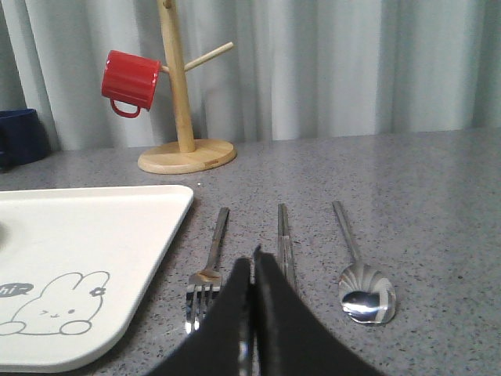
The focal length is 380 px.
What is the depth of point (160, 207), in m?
0.428
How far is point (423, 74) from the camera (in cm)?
62.9
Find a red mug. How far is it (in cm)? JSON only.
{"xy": [131, 74], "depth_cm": 50.9}
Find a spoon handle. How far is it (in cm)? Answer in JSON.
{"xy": [338, 207], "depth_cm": 39.5}
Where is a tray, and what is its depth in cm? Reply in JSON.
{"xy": [82, 250], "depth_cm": 35.2}
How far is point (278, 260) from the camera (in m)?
0.315
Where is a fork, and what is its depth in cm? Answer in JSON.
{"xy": [204, 282], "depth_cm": 26.5}
